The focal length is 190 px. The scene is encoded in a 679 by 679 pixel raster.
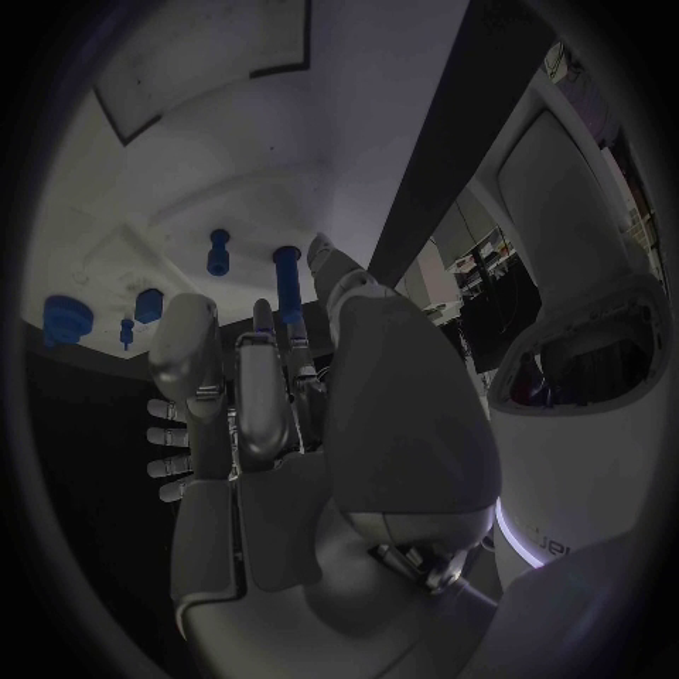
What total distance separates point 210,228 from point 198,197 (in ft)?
0.06

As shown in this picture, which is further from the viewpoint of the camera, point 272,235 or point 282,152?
point 272,235

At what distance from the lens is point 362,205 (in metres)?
0.12

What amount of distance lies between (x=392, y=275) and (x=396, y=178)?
144 mm

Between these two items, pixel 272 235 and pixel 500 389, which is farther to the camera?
pixel 500 389

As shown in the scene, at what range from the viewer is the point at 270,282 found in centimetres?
16.7

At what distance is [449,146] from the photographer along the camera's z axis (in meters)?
0.08

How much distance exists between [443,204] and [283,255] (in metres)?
0.14

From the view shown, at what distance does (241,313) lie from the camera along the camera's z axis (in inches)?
8.00

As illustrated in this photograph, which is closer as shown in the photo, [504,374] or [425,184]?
[425,184]

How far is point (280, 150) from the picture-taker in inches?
2.83

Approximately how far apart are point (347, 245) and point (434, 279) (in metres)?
1.50

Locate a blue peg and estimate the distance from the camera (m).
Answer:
(287, 276), 0.120 m

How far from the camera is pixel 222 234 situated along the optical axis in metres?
0.10

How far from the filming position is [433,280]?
137.6cm

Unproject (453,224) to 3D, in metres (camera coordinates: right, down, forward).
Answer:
(0.638, -0.495, 0.840)

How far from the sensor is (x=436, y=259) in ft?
4.67

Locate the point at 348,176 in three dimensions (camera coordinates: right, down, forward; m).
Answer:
(0.008, -0.076, 0.095)
